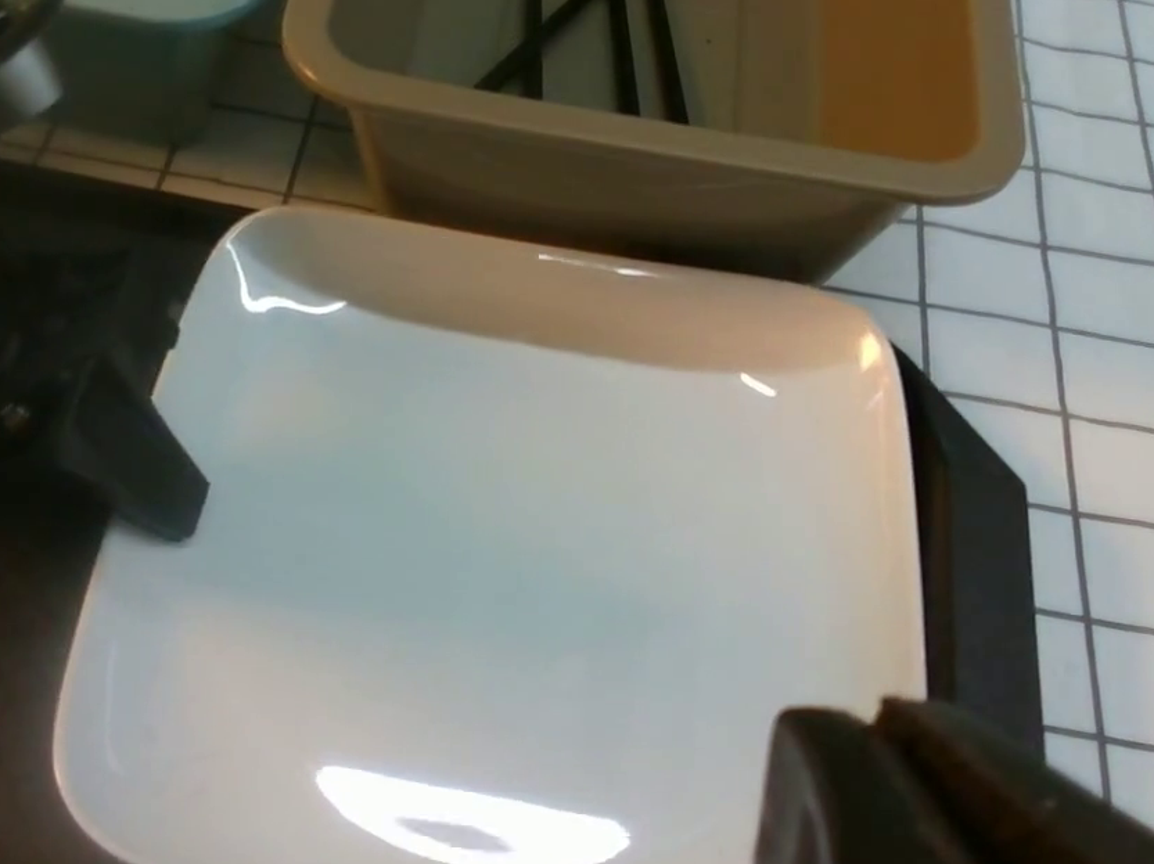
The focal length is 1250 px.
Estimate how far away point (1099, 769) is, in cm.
37.2
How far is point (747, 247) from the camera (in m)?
0.43
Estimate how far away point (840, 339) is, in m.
0.42
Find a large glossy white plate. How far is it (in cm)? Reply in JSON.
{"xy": [553, 550], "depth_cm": 39.4}
